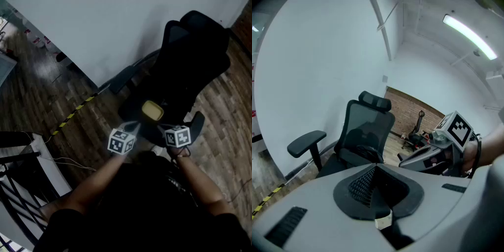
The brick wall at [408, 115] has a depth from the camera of 237 centimeters.
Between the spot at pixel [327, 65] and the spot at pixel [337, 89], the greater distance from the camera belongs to the spot at pixel [337, 89].
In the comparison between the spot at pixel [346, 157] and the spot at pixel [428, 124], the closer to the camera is the spot at pixel [346, 157].
